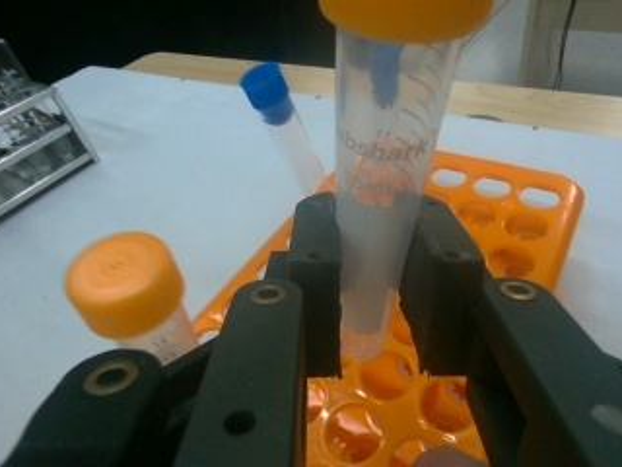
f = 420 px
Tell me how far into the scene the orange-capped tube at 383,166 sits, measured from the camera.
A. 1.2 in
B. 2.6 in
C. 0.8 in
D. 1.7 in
B.
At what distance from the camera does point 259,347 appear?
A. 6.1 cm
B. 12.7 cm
A.
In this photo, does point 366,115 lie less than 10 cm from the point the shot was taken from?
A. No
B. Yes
B.
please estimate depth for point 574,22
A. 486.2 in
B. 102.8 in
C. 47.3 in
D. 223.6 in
C.
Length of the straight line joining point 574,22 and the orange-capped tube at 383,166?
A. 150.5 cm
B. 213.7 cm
A.
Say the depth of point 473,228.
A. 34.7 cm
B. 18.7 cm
B.
